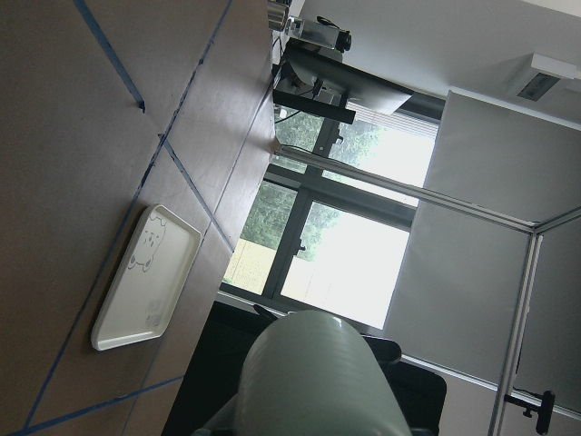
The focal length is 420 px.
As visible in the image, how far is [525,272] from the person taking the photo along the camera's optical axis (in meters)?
1.34

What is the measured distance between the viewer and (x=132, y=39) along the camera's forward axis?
1.458 feet

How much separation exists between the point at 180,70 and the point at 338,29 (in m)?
1.05

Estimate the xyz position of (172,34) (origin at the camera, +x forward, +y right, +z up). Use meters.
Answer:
(0.520, -0.146, 0.230)

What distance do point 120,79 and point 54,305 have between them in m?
0.26

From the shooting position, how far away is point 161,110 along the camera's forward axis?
1.833 ft

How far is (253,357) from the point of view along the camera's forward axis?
0.548ft

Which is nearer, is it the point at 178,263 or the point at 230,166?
the point at 178,263

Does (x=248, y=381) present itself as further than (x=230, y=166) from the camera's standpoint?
No

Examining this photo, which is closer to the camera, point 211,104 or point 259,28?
point 211,104

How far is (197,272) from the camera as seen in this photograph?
101.4 centimetres

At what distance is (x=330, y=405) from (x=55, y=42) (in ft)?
1.18

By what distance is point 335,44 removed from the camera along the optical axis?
1.47 meters

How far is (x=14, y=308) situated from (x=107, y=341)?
0.24 meters

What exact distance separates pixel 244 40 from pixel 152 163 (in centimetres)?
35.3

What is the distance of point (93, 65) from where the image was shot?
0.40 m

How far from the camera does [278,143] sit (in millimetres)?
1443

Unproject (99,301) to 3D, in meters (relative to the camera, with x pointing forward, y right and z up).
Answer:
(0.563, -0.255, -0.107)

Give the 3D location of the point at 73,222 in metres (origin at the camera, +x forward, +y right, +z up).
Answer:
(0.447, -0.230, -0.002)

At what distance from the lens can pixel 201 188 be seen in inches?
32.86

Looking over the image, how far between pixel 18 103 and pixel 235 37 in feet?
1.61

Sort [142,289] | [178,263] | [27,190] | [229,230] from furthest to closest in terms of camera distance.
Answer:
[229,230] → [178,263] → [142,289] → [27,190]

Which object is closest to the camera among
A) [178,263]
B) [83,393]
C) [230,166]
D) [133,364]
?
[83,393]
